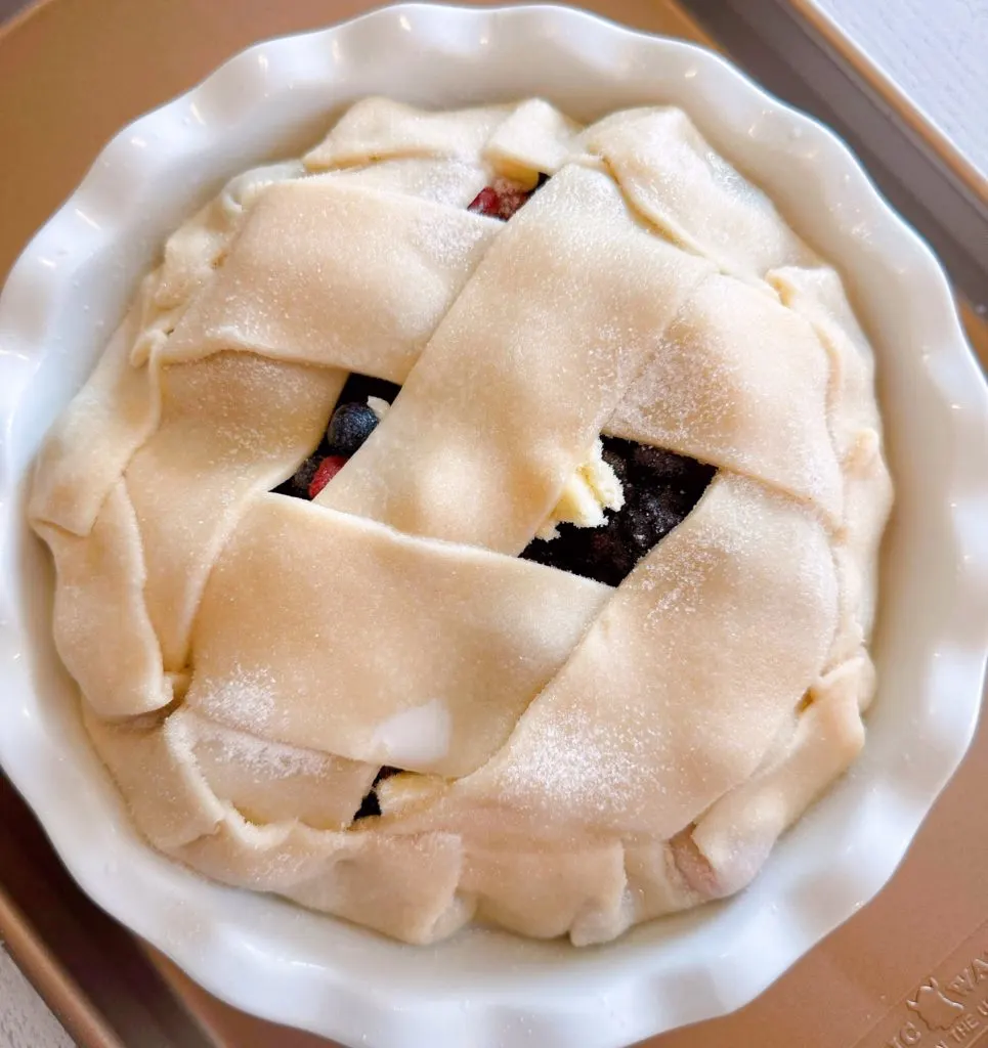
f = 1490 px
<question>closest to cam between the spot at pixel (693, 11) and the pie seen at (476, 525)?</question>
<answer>pie seen at (476, 525)</answer>
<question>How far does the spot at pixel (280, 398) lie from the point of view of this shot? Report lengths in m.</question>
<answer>0.393</answer>
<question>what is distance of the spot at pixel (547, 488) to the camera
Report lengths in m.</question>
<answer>0.374</answer>
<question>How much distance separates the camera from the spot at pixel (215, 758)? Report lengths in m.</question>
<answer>0.389</answer>
